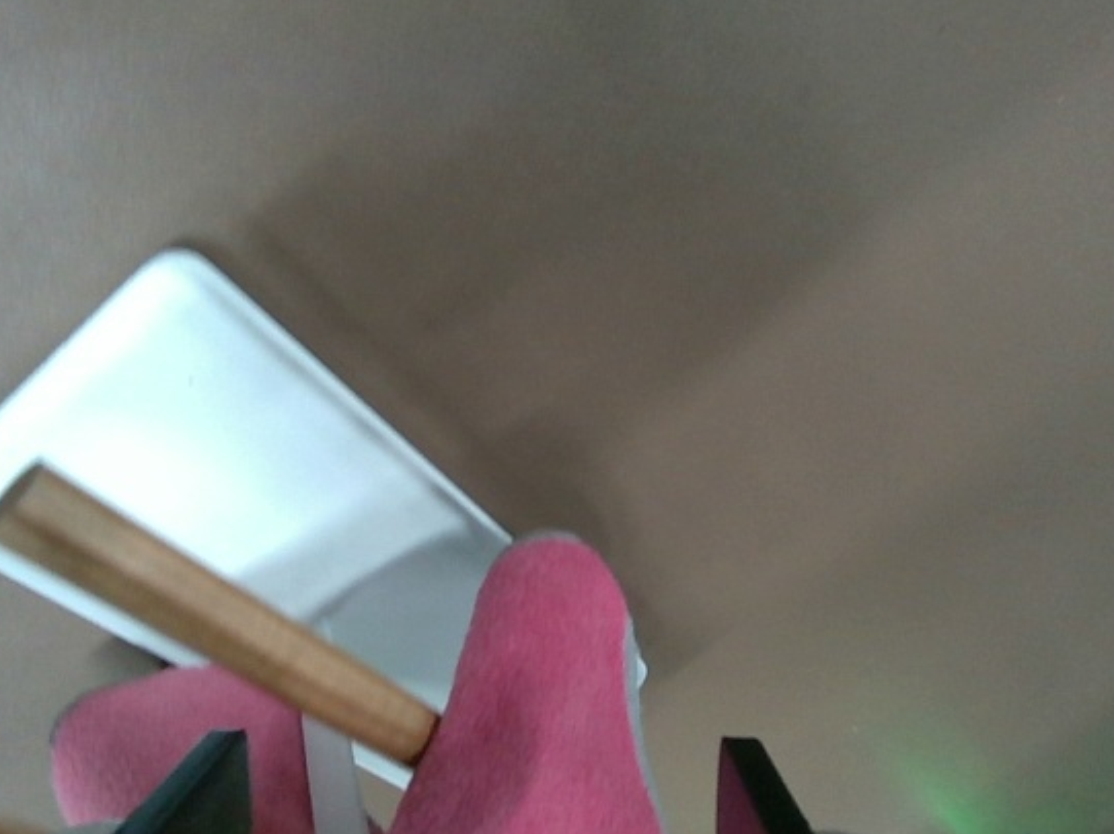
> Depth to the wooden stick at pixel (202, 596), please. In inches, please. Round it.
6 inches from the camera.
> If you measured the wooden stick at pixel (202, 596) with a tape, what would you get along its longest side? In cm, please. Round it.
I'd guess 10 centimeters.
